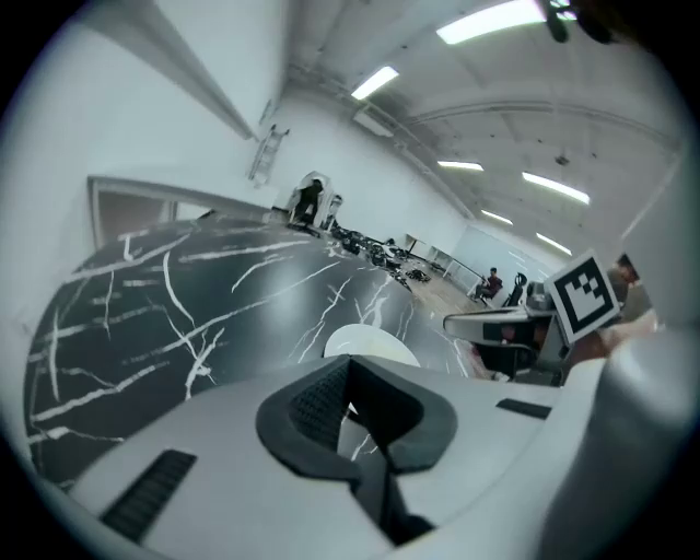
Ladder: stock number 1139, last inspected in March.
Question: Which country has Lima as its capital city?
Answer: Peru

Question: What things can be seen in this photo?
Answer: There is a gripper, a dark marbled table, a pale round object, a square black-and-white marker, a ladder, ceiling lights and a person sitting in the background.

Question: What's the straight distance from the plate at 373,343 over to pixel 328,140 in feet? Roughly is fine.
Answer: 14 feet

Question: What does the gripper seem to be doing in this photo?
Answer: The gripper seems to be held over a dark marbled table, near a pale round object that it may be about to pick up.

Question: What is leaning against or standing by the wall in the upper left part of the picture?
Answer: A ladder

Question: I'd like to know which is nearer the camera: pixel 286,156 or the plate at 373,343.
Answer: the plate at 373,343

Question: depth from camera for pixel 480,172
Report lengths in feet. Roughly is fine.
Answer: 10 feet

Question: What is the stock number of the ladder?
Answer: The ladder's stock number is 1139.

